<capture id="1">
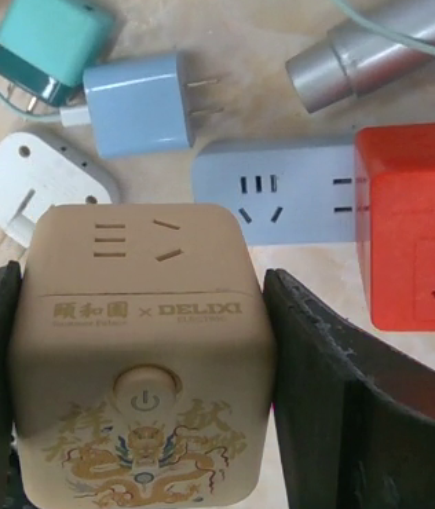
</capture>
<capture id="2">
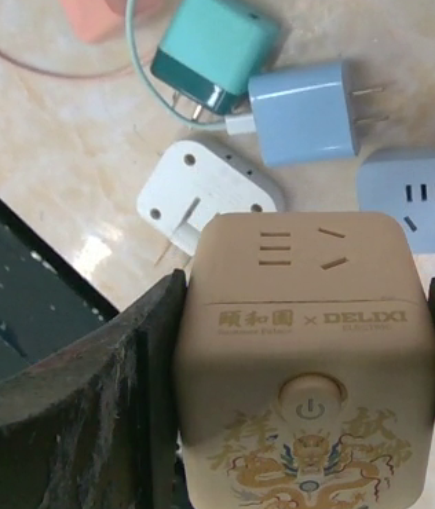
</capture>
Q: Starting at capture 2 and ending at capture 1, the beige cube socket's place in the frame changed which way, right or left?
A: left
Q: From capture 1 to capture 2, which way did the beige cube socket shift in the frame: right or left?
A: right
